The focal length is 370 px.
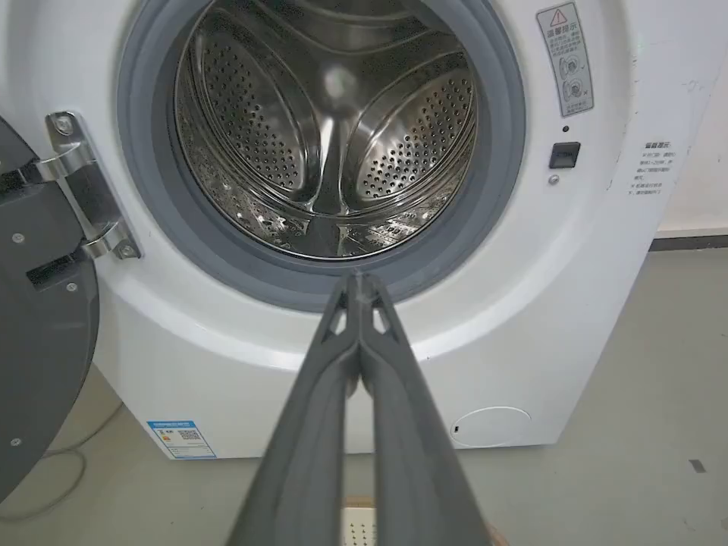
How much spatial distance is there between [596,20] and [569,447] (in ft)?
1.957

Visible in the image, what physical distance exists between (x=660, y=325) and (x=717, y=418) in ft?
0.715

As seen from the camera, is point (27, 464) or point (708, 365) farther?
point (708, 365)

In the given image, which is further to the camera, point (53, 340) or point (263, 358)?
point (263, 358)

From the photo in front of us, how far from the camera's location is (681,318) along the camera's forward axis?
0.777 metres

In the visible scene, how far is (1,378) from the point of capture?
298 mm

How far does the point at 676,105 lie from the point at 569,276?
16.6cm

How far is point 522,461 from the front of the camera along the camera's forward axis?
0.579 metres

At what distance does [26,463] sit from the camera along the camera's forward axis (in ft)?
1.113

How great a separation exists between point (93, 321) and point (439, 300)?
345mm

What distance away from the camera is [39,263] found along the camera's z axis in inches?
11.41

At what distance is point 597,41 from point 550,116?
5.9 cm

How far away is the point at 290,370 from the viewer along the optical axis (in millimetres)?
452

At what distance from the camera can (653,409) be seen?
62.8 cm

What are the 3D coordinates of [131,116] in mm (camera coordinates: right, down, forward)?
(-187, -126, 291)

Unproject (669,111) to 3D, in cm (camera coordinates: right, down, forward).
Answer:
(23.4, -12.3, 26.9)

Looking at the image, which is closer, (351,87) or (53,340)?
(53,340)

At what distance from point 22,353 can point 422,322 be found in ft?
1.232

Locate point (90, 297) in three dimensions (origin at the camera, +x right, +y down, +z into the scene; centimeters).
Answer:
(-25.0, 2.3, 33.5)

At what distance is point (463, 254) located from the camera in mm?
371

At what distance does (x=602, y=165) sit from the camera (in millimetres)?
307

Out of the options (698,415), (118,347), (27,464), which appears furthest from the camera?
(698,415)

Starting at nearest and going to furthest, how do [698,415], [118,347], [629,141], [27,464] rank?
[629,141] → [27,464] → [118,347] → [698,415]
